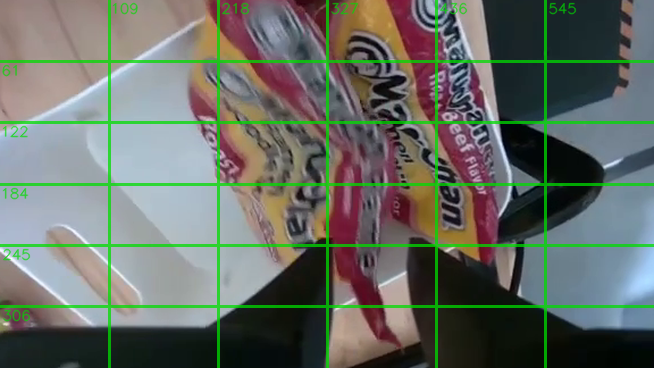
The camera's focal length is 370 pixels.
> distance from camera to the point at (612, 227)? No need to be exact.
About 1.28 m
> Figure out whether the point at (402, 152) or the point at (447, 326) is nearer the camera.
The point at (447, 326)
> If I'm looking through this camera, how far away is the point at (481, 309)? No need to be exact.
About 0.06 m
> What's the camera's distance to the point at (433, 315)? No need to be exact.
About 0.08 m
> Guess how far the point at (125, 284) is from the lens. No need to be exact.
About 0.25 m
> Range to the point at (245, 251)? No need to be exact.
About 0.25 m
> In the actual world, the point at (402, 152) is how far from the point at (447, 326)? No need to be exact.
About 0.08 m
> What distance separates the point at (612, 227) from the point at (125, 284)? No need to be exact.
About 1.56 m
